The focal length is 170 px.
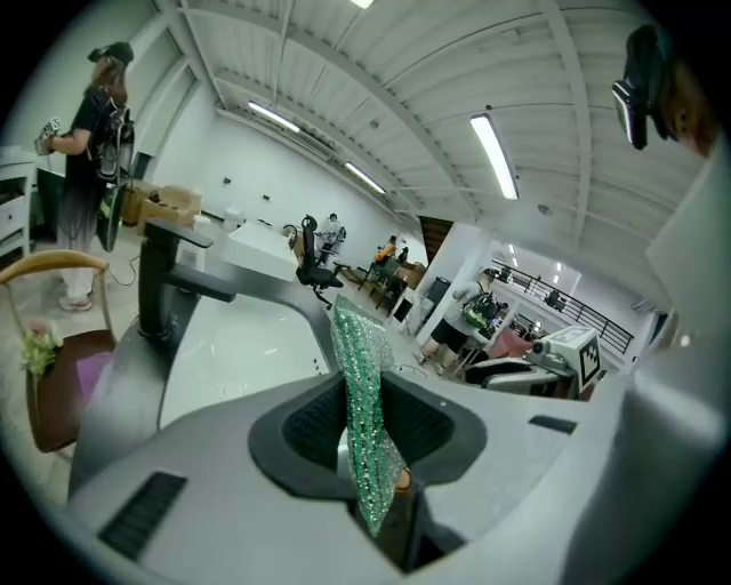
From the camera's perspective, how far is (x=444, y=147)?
1.940 metres

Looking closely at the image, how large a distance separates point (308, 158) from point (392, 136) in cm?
231.2

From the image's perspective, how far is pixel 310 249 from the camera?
1968mm

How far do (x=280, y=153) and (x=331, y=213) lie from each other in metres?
2.096

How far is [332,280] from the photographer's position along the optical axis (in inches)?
86.35

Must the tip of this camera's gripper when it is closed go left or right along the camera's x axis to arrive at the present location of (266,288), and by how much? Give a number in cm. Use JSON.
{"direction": "left", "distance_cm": 33.8}

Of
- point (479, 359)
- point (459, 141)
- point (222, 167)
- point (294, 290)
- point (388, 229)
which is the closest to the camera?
point (294, 290)

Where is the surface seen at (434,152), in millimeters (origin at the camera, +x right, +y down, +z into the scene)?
(1042, -1980, 2001)

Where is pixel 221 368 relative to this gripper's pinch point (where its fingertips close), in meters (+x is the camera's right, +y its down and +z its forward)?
(-0.260, 0.089, 0.130)

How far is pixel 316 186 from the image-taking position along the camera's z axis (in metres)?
4.158

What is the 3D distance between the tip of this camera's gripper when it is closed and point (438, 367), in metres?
2.867

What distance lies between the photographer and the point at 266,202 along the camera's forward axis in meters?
3.840

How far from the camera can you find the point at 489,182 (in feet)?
6.736

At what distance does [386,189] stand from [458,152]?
2.427m

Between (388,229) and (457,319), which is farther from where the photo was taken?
(388,229)

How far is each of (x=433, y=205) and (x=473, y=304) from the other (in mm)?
3016

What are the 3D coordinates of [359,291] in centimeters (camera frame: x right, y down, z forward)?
(-8.8, 7.5, 440.9)

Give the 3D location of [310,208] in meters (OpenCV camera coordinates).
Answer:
(-1.427, -2.194, 4.330)

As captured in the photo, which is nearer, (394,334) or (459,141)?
(459,141)

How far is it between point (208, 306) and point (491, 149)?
92.31 inches

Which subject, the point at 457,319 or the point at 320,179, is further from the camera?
the point at 320,179

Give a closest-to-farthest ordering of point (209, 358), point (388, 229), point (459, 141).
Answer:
point (209, 358) → point (459, 141) → point (388, 229)

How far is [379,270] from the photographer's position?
443.9 centimetres

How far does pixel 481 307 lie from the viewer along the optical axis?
2125 mm

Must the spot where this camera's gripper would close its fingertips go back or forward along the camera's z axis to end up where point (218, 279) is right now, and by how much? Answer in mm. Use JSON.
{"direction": "forward", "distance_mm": 119}

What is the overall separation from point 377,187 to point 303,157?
6.945 feet

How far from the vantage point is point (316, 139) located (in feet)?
10.411
